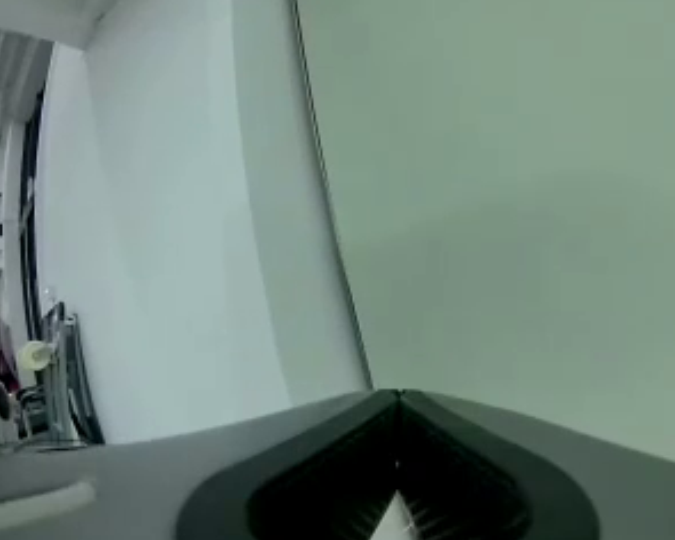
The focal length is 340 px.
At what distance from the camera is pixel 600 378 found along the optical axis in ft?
1.44

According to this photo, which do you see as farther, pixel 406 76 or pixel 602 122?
pixel 406 76

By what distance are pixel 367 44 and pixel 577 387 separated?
0.78 metres

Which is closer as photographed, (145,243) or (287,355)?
(287,355)

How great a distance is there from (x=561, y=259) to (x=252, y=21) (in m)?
0.80

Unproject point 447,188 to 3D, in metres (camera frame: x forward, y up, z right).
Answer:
(0.570, 0.142, 0.190)

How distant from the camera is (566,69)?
0.42 metres

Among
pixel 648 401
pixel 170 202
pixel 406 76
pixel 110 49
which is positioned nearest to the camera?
pixel 648 401

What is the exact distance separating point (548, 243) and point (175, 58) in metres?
0.98

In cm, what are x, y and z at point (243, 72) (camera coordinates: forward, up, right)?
(63.1, 38.9, -20.1)

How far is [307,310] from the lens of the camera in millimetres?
648

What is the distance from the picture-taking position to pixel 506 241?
0.52 m

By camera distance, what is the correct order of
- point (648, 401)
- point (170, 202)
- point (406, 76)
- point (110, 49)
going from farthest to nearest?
1. point (110, 49)
2. point (170, 202)
3. point (406, 76)
4. point (648, 401)

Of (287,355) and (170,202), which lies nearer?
(287,355)

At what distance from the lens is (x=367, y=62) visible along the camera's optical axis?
0.65m

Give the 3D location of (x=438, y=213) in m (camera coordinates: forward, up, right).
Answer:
(0.584, 0.099, 0.176)

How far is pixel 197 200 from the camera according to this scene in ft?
2.36

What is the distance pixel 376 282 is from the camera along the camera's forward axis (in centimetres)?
67.6

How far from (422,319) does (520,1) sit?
617 millimetres

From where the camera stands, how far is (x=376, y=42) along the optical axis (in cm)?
63.0

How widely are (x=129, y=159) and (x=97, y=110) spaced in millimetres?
496

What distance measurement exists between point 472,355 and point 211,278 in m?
0.52

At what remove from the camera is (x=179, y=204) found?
0.77 meters
